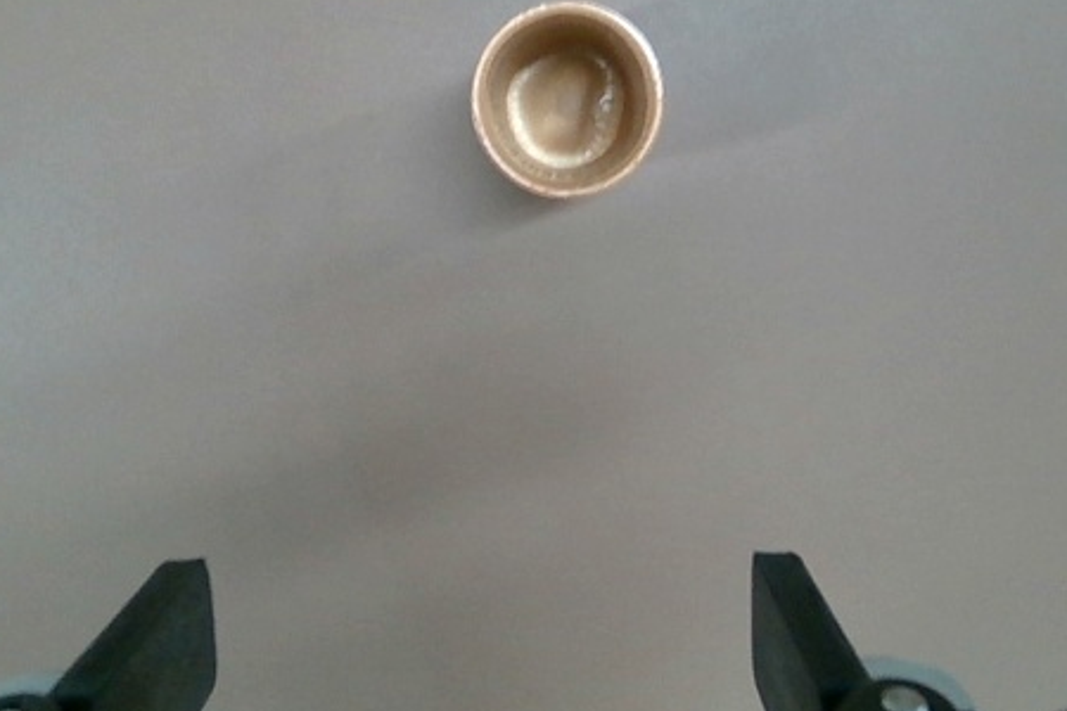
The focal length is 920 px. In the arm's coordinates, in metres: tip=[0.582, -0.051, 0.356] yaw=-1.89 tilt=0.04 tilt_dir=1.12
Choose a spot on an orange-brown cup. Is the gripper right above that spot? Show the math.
Orange-brown cup: pixel (567, 93)
Where the gripper would land: (542, 273)
Error right in the image ≈ 0.015 m
Error up in the image ≈ 0.100 m
Image right, in the arm's axes = (cos(yaw), sin(yaw)) = (cos(-1.89), sin(-1.89)) = (-0.314, -0.949)
Image up, in the arm's axes = (-sin(yaw), cos(yaw)) = (0.949, -0.314)
Move = error right × image right + error up × image up = 0.015 × (-0.314, -0.949) + 0.100 × (0.949, -0.314) = (0.090, -0.046) m
New position = tip + move = (0.582, -0.051) + (0.090, -0.046) = (0.672, -0.097) m
Length of the move = √(0.090² + (-0.046)²) = 0.101 m
Lined up (within 0.02 m)? 0.101 ≥ 0.02, so no
